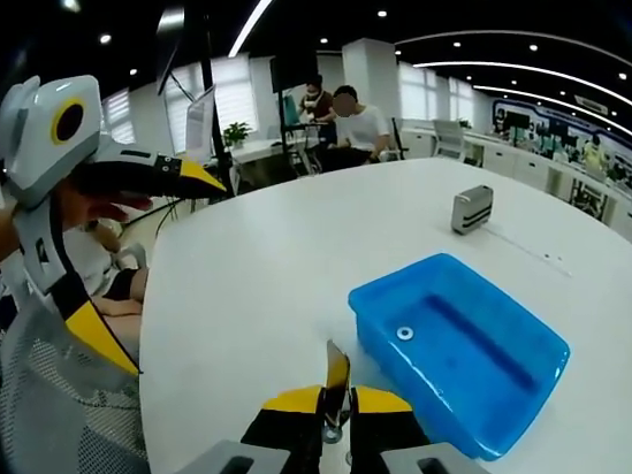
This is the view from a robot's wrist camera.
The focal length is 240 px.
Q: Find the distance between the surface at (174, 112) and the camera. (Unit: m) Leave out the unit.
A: 3.365
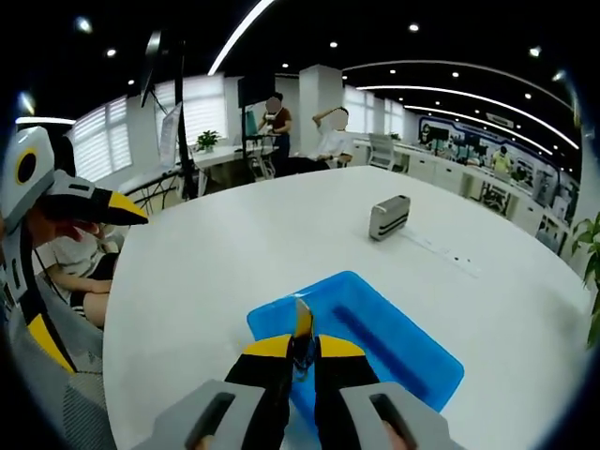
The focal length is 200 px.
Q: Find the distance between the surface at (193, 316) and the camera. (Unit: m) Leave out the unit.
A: 0.211
